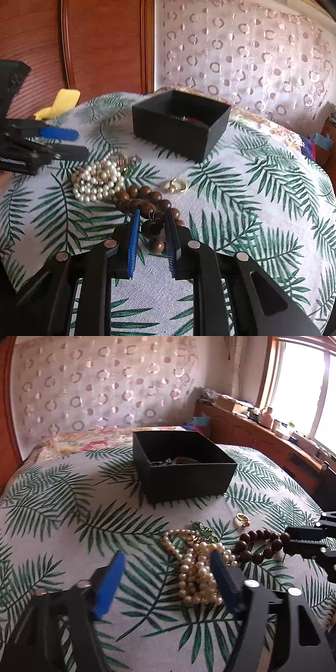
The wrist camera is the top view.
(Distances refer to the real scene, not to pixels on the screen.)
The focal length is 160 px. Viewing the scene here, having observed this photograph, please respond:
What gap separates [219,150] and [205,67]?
6.560 feet

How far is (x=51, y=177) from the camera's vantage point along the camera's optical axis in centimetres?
18.7

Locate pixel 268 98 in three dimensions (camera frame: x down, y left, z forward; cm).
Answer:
(-85.9, -125.5, 154.4)

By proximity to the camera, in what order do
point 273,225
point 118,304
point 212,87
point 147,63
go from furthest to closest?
point 212,87 → point 147,63 → point 273,225 → point 118,304

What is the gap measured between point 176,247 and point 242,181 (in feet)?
0.54

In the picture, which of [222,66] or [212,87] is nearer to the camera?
[222,66]

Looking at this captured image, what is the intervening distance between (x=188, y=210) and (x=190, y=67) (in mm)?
2193

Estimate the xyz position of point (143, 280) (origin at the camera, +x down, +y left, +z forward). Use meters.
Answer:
(0.096, 0.019, 0.110)

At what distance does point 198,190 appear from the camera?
18.8 cm

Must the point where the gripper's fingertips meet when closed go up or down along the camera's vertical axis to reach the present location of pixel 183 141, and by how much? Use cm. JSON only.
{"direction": "up", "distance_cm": 7.8}

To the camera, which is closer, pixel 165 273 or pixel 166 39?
pixel 165 273

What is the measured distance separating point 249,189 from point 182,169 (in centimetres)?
9.6

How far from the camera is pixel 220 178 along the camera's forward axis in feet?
0.67

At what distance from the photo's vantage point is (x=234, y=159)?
0.781 ft

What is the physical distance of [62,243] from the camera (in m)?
0.12

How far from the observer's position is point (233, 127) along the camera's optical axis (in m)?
0.32

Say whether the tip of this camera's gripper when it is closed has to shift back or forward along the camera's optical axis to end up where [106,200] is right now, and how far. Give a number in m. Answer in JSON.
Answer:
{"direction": "forward", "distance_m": 0.042}

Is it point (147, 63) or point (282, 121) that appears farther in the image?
point (282, 121)

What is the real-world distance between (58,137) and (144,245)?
7.56 inches

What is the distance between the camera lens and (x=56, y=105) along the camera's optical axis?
49.8 centimetres

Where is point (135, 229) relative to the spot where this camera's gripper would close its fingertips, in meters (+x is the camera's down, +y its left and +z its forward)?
(-0.005, 0.007, -0.038)

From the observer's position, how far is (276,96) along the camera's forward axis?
1.46 metres

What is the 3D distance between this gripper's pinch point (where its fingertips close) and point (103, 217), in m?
0.06

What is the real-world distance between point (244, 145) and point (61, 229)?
308 mm

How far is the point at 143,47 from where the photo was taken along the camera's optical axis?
41.54 inches

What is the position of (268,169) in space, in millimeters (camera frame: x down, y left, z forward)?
(1, -166, 226)

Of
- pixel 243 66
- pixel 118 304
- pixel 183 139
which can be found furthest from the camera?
pixel 243 66
